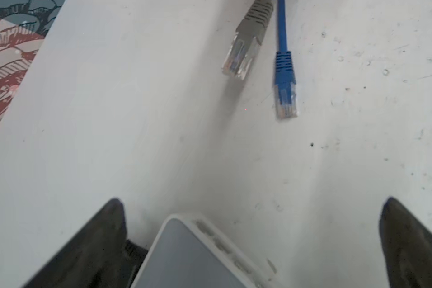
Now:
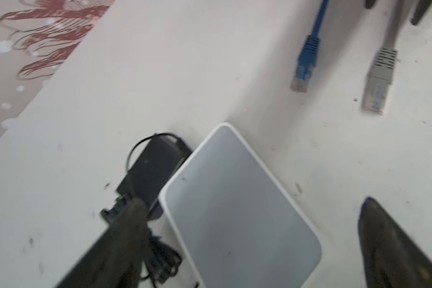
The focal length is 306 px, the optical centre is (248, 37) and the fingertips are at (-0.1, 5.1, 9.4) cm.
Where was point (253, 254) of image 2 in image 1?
out of view
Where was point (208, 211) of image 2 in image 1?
out of view
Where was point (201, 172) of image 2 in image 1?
[157, 287]
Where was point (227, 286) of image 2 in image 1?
out of view
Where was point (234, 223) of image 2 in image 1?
out of view
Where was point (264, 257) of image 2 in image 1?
out of view
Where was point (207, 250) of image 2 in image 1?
out of view
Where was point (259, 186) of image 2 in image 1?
out of view
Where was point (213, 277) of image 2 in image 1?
out of view
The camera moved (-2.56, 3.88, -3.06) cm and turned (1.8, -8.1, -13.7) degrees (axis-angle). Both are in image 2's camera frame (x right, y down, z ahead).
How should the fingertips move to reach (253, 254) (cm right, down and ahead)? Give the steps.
In image 1: out of view, so can't triangulate
Estimated depth ≈ 17.1 cm
Right of the camera ≈ 0.3 cm
Down from the camera ≈ 11.4 cm
From the fingertips = (right, down, depth) - fingertips = (0.3, 11.4, 17.1) - (-0.1, 5.1, 9.4) = (0.4, 6.3, 7.7) cm
If I closed now, would that point be between the fingertips? no
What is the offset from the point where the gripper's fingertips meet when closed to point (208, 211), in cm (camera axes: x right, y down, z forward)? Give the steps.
In image 1: out of view, so can't triangulate
Estimated depth ≈ 19.5 cm
Right of the camera ≈ -2.6 cm
Down from the camera ≈ 10.4 cm
From the fingertips = (right, down, depth) - fingertips = (-2.6, 10.4, 19.5) - (-0.1, 5.1, 9.4) = (-2.5, 5.3, 10.1) cm
If I closed now, would that point be between the fingertips? no
